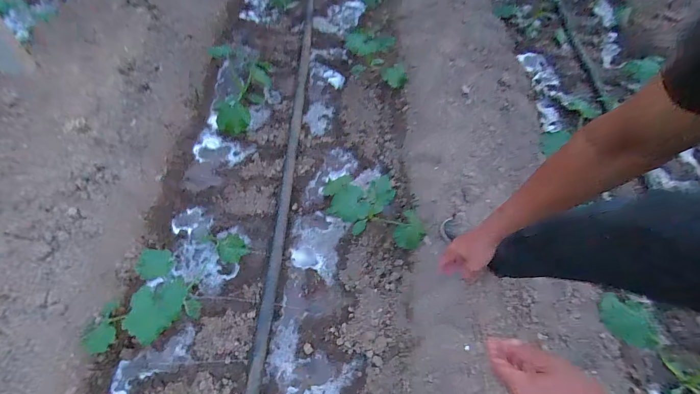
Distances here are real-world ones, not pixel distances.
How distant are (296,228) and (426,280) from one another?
0.480 meters

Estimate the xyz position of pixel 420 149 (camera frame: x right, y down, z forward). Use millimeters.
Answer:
(292, -199, 1263)

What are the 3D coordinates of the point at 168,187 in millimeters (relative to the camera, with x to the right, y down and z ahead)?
(-662, -36, 1103)

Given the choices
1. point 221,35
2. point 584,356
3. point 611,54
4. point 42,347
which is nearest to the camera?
point 42,347

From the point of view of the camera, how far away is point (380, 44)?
1.594 meters

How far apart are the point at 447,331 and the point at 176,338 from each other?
80.1 cm

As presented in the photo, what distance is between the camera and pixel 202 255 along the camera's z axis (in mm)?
1029

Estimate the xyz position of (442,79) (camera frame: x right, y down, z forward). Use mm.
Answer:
(454, -577, 1488)

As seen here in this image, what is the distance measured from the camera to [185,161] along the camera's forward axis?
119.0 centimetres

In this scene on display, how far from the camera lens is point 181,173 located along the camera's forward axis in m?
1.151

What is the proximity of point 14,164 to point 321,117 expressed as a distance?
3.729ft

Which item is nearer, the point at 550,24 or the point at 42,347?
the point at 42,347

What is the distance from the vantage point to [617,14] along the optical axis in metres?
1.979

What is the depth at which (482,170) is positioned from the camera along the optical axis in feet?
4.062

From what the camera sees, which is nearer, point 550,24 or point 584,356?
point 584,356

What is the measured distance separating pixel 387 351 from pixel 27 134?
1510mm

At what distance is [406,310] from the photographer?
963 mm

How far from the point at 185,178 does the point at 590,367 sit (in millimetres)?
1467

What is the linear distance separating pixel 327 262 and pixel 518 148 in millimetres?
943

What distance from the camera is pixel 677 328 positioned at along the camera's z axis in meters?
0.993

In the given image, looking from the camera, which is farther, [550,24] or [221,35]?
[550,24]

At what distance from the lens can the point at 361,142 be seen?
1.305 meters

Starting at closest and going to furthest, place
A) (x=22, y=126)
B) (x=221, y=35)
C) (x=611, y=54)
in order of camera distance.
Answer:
1. (x=22, y=126)
2. (x=221, y=35)
3. (x=611, y=54)
